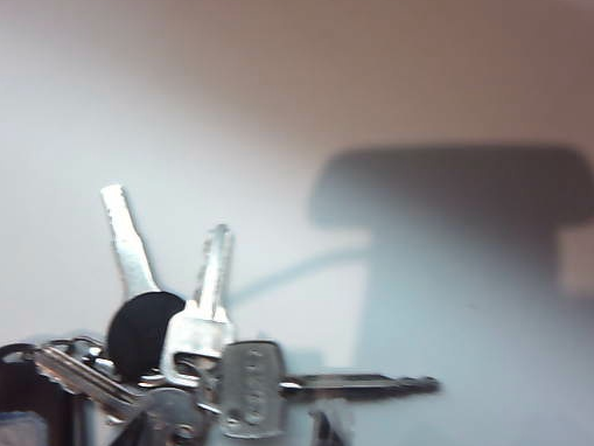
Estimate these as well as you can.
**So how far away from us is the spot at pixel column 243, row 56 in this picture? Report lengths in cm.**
Roughly 19.1cm.

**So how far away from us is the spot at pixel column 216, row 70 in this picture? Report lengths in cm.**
Roughly 19.0cm.

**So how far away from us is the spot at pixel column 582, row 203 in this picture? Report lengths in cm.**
Roughly 16.7cm.

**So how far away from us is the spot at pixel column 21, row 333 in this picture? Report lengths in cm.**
Roughly 17.4cm.

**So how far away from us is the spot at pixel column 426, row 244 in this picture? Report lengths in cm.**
Roughly 16.9cm.

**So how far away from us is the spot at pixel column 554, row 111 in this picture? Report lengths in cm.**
Roughly 17.5cm.

